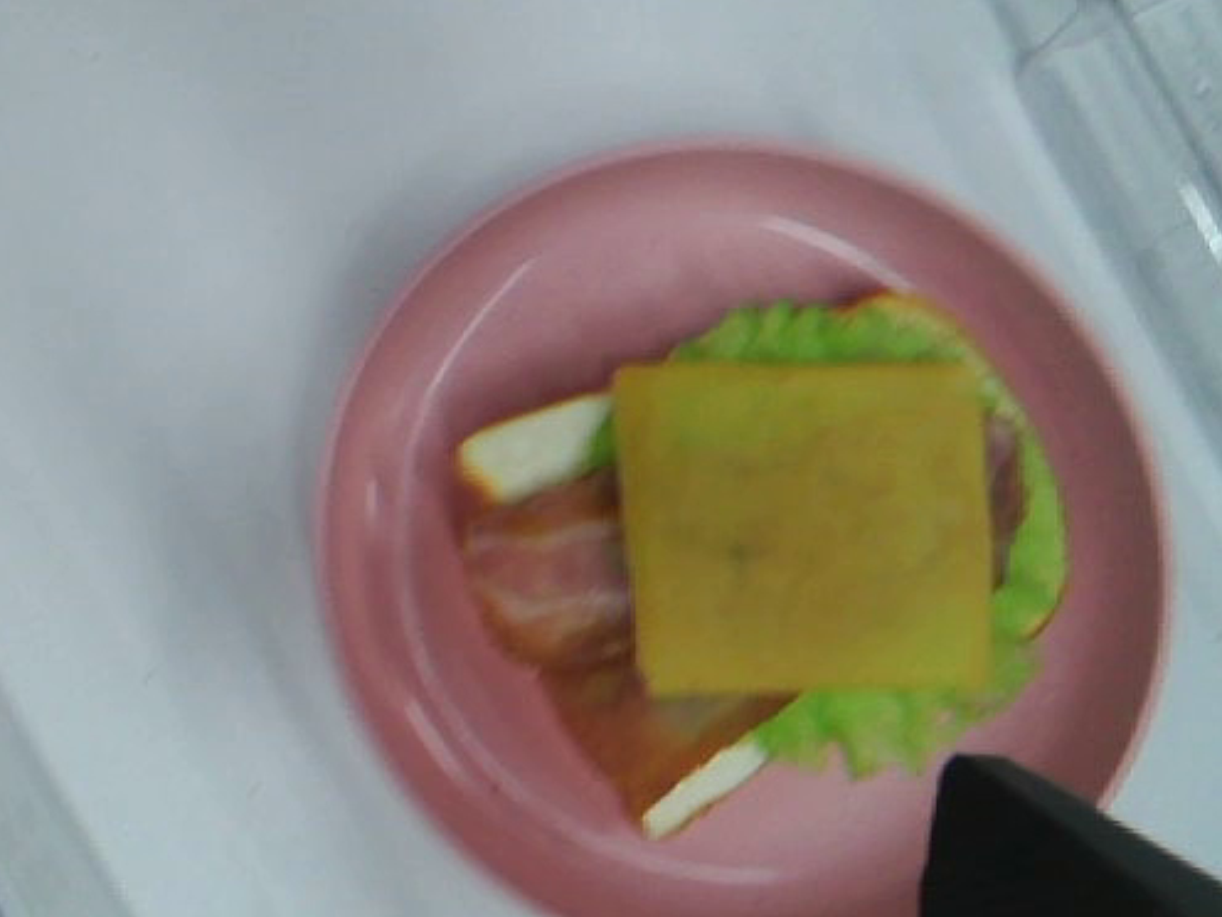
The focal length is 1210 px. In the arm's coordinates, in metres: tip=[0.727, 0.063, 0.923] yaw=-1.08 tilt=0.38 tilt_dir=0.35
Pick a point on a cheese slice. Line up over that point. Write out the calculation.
Cheese slice: pixel (806, 521)
Spot straight below the gripper: (382, 669)
Offset right in the image ≈ 0.098 m
Offset up in the image ≈ 0.037 m
Image right, in the arm's axes = (cos(yaw), sin(yaw)) = (cos(-1.08), sin(-1.08)) = (0.471, -0.882)
Image up, in the arm's axes = (-sin(yaw), cos(yaw)) = (0.882, 0.471)
Move = offset right * image right + offset up * image up = 0.098 * (0.471, -0.882) + 0.037 * (0.882, 0.471) = (0.079, -0.069) m
Goal = tip + move = (0.727, 0.063) + (0.079, -0.069) = (0.806, -0.006) m
Length of the move = sqrt(0.079^2 + (-0.069)^2) = 0.105 m
Lined up before the move (within 0.02 m)? 0.105 >= 0.02, so no
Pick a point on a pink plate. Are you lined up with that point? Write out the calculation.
Pink plate: pixel (627, 252)
Spot straight below the gripper: (382, 669)
Offset right in the image ≈ 0.061 m
Offset up in the image ≈ 0.106 m
Image right, in the arm's axes = (cos(yaw), sin(yaw)) = (cos(-1.08), sin(-1.08)) = (0.471, -0.882)
Image up, in the arm's axes = (-sin(yaw), cos(yaw)) = (0.882, 0.471)
Move = offset right * image right + offset up * image up = 0.061 * (0.471, -0.882) + 0.106 * (0.882, 0.471) = (0.122, -0.004) m
Goal = tip + move = (0.727, 0.063) + (0.122, -0.004) = (0.849, 0.059) m
Length of the move = sqrt(0.122^2 + (-0.004)^2) = 0.122 m
Lined up (within 0.02 m)? 0.122 >= 0.02, so no
